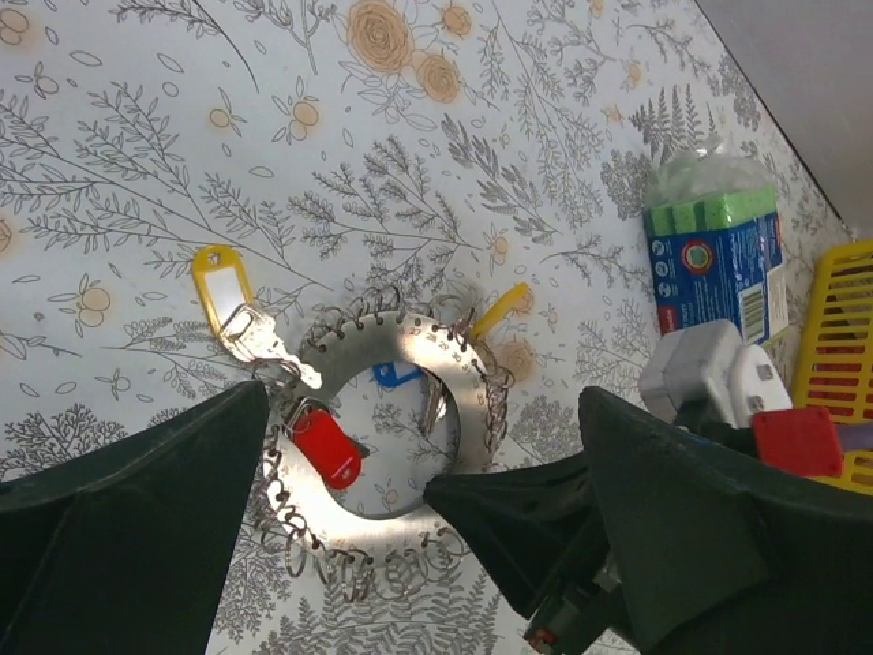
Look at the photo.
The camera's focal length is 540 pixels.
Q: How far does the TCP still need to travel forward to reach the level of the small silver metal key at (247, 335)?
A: To be level with the small silver metal key at (247, 335), the gripper must still advance 3.0 inches.
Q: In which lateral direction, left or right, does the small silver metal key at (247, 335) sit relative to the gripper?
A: In this image, the small silver metal key at (247, 335) sits on the gripper's left.
